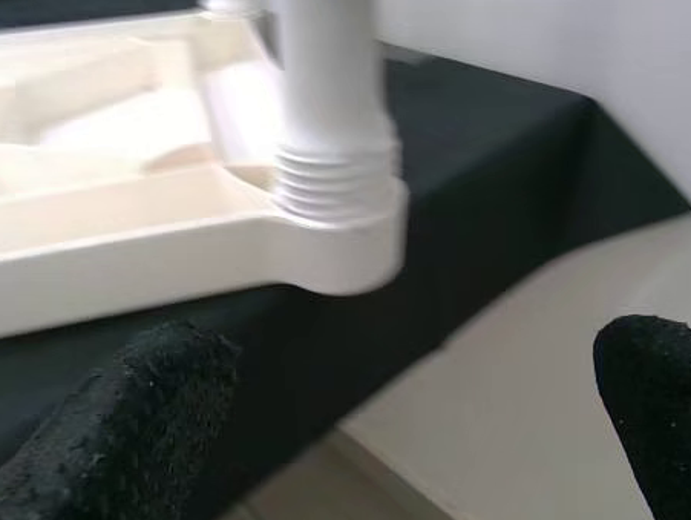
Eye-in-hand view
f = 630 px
> Work out how far the spot at (236, 279) is from the camera's viewpoint. Answer in inches. Reply in plain English.
Around 9.8 in.
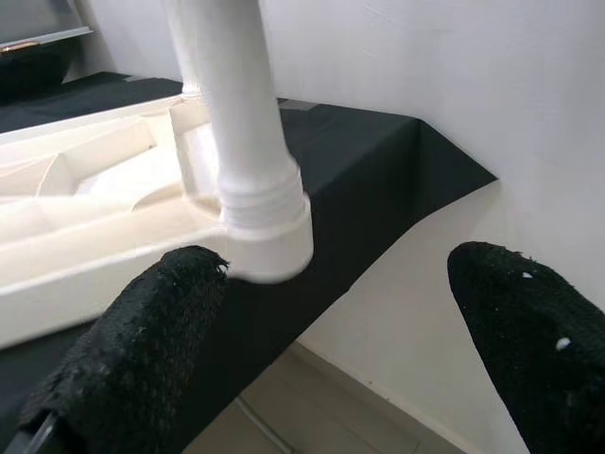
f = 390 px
> Work out how far the spot at (496, 99) is from the camera's viewpoint. Answer in inches. Reply in plain English.
Around 14.9 in.
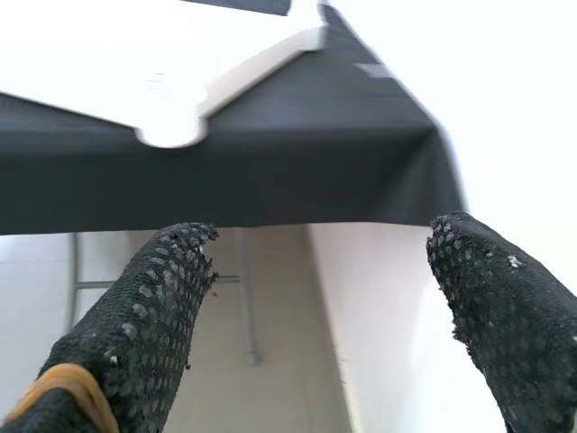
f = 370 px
> Work out how far the spot at (314, 391) is from the camera's viewpoint. Answer in inches. Reply in plain English.
Around 31.8 in.
